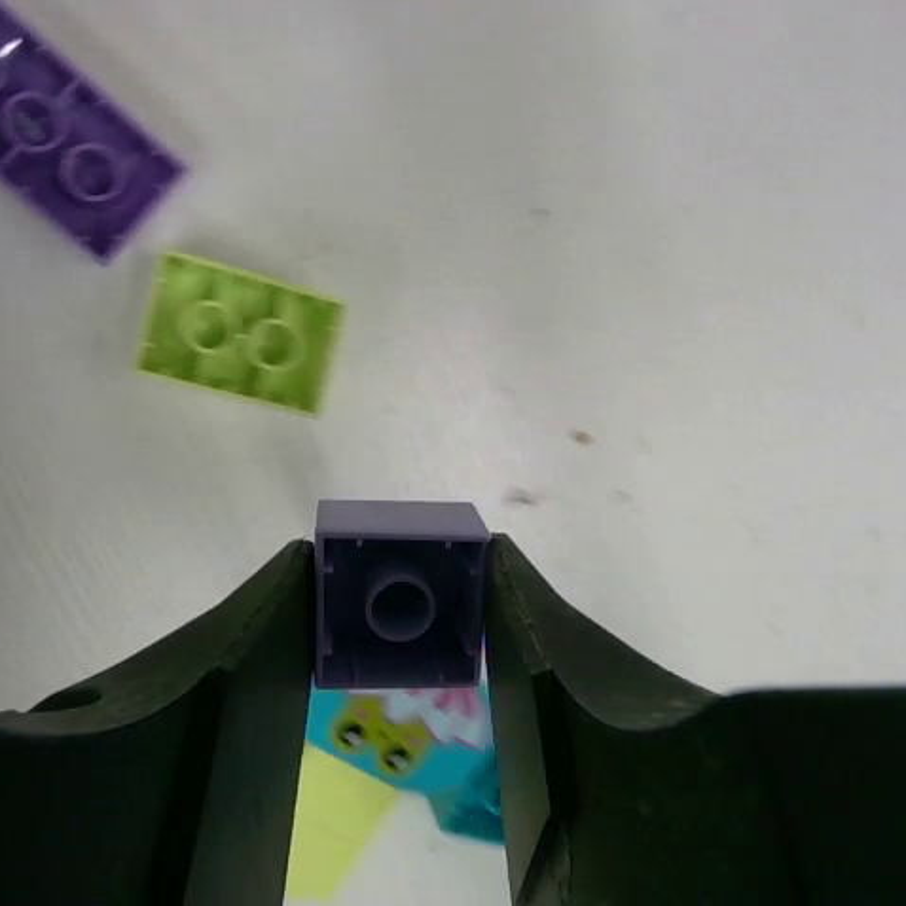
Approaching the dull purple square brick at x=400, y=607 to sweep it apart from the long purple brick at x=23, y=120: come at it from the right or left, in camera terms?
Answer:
left
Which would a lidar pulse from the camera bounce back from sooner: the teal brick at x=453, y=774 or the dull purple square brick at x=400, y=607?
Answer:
the dull purple square brick
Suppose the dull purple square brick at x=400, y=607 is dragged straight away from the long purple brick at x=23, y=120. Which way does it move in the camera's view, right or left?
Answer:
right
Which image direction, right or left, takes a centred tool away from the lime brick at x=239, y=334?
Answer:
right
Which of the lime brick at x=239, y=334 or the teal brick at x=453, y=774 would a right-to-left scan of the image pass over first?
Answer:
the teal brick
